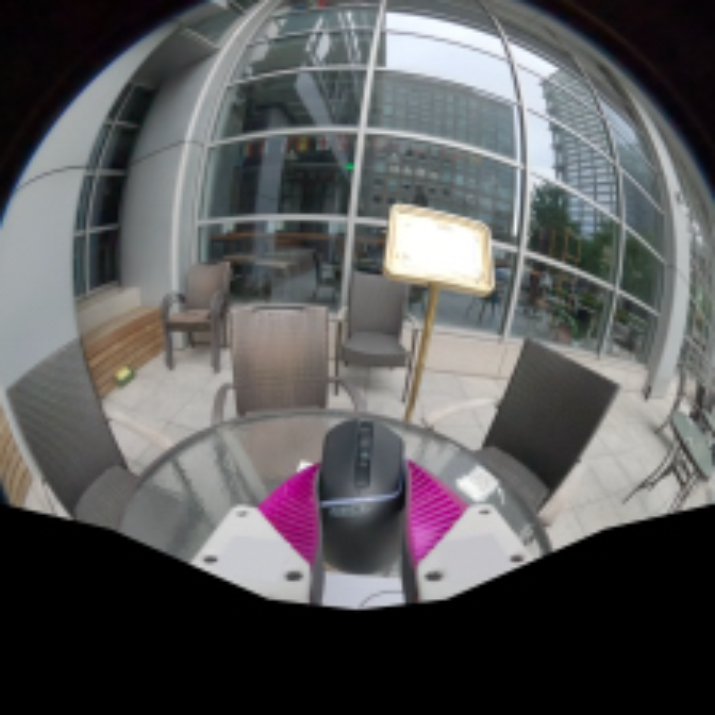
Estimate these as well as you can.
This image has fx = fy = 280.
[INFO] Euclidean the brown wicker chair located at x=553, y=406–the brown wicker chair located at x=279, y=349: 1.278 metres
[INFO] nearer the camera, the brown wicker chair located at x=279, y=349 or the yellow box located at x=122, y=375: the brown wicker chair
